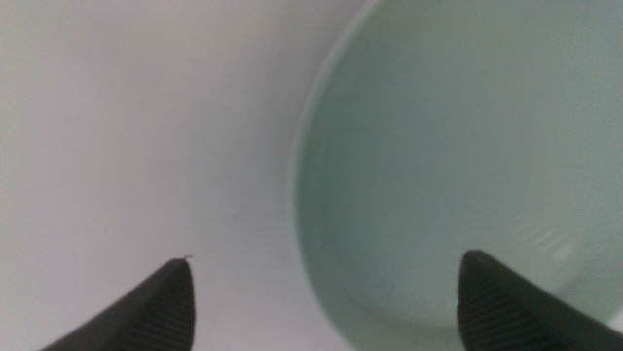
Pixel (411, 213) appears at a camera distance of 0.195 m.
The segment joining pixel (93, 216) and pixel (334, 164) has a length of 0.094 m.
The depth of pixel (93, 216) is 0.166 m.
The range from the camera to pixel (144, 90) is 0.160 m.
